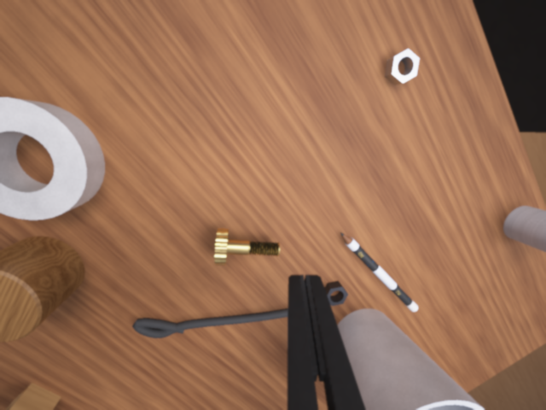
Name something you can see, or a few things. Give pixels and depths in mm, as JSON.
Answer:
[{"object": "pen", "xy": [379, 272], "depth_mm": 192}, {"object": "bolt", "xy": [241, 247], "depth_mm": 162}, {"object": "nut", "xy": [337, 296], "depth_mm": 199}, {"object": "cup", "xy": [397, 367], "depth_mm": 151}]

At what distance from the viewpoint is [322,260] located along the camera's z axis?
7.51 inches

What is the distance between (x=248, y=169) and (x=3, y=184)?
13.2 centimetres

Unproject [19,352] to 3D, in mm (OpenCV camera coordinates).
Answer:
(-187, 108, 182)

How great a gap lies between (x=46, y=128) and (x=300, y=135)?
0.455 feet

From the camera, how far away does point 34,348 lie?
0.183 m

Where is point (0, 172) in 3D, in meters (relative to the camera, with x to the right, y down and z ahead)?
(-0.148, -0.017, 0.134)

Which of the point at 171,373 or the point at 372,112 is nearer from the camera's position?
the point at 372,112

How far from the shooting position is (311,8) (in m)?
0.142

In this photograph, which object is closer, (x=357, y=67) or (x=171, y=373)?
(x=357, y=67)

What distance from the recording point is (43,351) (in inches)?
7.25

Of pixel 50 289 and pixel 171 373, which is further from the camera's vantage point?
pixel 171 373

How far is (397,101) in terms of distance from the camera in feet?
0.534

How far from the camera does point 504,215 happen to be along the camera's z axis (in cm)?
19.9

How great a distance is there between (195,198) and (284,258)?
7.8 centimetres

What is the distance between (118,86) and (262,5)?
94mm

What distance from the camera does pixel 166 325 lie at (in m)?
0.184

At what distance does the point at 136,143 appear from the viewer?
151mm
